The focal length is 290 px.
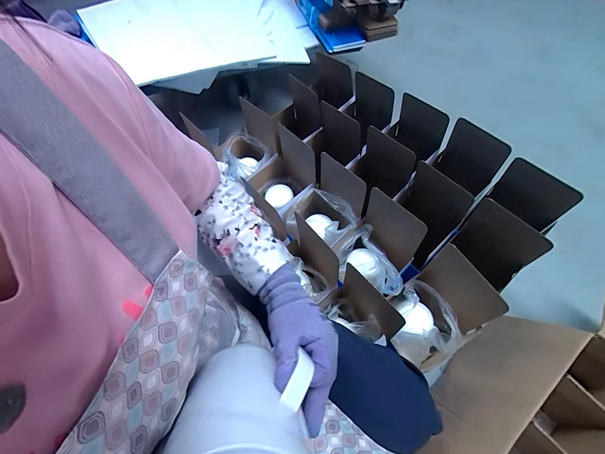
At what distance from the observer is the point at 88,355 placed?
195 millimetres

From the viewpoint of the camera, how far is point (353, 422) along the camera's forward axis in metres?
0.34

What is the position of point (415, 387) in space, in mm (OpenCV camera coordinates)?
(142, 201, 361)

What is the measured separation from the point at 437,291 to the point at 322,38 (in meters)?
1.10

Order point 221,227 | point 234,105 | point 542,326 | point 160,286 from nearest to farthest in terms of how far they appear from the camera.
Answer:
point 160,286 < point 221,227 < point 542,326 < point 234,105

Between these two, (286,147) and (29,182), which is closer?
(29,182)

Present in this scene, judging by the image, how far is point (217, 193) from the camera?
37.0 centimetres

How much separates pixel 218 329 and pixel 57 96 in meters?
0.31

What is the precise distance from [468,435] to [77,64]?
798 mm

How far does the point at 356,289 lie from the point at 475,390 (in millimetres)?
404

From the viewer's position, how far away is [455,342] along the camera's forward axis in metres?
0.53

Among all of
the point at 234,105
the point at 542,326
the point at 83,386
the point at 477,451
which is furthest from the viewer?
the point at 234,105

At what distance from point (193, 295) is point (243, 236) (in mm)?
100

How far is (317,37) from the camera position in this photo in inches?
47.23

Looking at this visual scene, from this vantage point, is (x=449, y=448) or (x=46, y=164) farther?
(x=449, y=448)

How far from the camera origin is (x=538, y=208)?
629 millimetres

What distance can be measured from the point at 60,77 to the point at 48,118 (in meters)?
0.03

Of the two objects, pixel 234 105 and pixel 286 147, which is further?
pixel 234 105

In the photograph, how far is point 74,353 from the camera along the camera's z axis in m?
0.19

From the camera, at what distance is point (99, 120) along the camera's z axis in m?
0.19

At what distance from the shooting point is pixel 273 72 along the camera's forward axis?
138.0cm

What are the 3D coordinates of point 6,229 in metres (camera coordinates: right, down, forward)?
(-0.154, 0.001, 0.150)

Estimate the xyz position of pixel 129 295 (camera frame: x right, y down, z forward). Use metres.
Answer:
(-0.133, 0.052, 0.221)
